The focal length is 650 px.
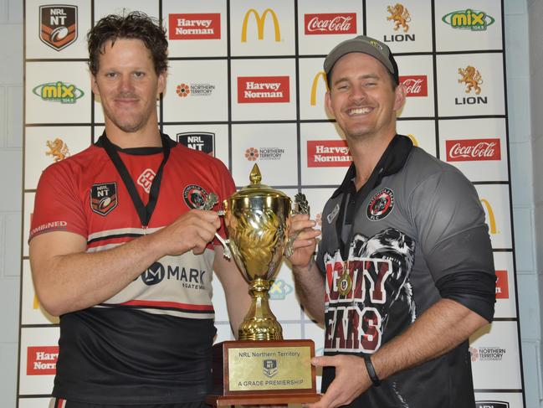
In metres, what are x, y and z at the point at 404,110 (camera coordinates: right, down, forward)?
(0.60, -0.42, 2.92)

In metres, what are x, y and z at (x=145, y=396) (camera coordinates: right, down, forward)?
(-0.35, 0.53, 1.78)

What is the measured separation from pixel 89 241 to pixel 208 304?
0.40 metres

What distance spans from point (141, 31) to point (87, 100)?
98 centimetres

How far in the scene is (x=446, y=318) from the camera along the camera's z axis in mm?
1693

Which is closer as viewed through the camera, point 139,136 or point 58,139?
point 139,136

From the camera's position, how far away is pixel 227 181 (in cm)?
215

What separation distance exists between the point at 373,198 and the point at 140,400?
0.88 meters

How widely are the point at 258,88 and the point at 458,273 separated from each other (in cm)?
151

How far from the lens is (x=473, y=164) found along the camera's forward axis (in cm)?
288

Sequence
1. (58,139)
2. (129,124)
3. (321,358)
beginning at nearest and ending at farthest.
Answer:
1. (321,358)
2. (129,124)
3. (58,139)

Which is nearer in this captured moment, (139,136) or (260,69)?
(139,136)

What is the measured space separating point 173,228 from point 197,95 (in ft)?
4.22

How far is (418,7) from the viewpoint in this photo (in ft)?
9.66

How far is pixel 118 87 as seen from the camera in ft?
6.56

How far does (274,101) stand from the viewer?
292cm

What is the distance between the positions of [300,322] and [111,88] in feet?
4.48

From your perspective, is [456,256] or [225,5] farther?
[225,5]

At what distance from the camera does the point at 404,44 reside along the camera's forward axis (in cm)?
294

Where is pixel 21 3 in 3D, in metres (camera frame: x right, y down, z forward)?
(-1.17, -0.93, 3.02)

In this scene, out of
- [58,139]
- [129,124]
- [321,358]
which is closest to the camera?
[321,358]

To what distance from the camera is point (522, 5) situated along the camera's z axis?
3021mm

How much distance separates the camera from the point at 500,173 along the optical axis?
9.43ft
